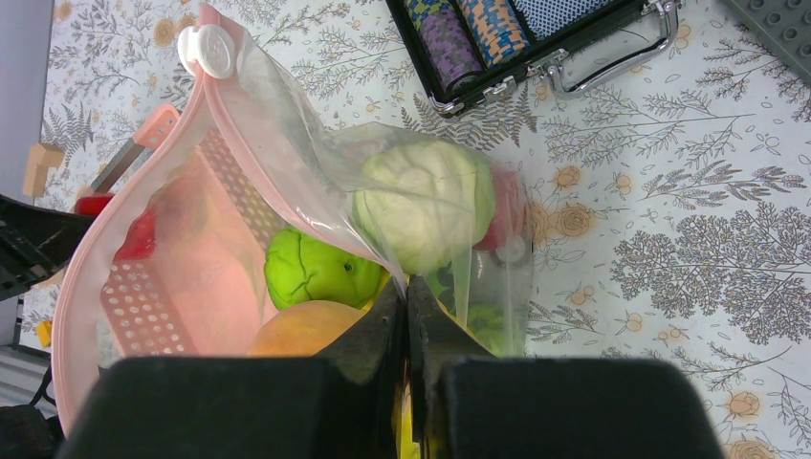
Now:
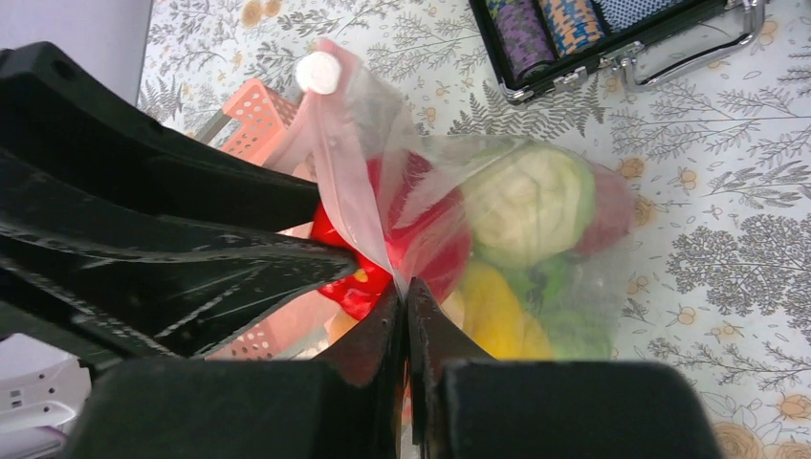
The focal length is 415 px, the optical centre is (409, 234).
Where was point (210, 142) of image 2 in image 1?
[124, 173]
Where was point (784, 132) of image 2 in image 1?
[707, 133]
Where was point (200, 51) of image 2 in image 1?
[109, 74]
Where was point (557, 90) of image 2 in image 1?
[487, 100]
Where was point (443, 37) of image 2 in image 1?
[369, 51]
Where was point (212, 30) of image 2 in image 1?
[122, 51]
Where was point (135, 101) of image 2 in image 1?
[39, 132]
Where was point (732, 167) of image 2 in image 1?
[663, 170]
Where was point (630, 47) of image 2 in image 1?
[556, 54]
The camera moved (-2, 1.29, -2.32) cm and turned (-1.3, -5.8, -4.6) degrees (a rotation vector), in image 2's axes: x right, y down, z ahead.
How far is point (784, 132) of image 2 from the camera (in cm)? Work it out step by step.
Same point in image 1: (707, 133)
Lens distortion: small
Without the rotation = (707, 133) rotated by (1.3, 5.8, 4.6) degrees = (786, 142)
Parallax in y = 142 − 132 = 10 px
Pixels from centre = 142 − 234 = -92 px
Depth = (focal length × move down − pixels from centre × move ahead) / parallax = (415 × 1.29 − (-92) × (-2.32)) / 10 = (535.35 − 213.44) / 10 = 321.91 / 10 = 32.2 cm
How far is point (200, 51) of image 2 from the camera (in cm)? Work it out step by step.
Same point in image 1: (109, 74)
Lens distortion: small
Without the rotation = (109, 74) rotated by (1.3, 5.8, 4.6) degrees = (179, 53)
Parallax in x = 179 − 200 = -21 px
Pixels from centre = 179 − 409 = -230 px
Depth = (focal length × move right − pixels from centre × move ahead) / parallax = (415 × (-2) − (-230) × (-2.32)) / (-21) = (-830 − 533.6) / (-21) = -1363.6 / (-21) = 64.9 cm
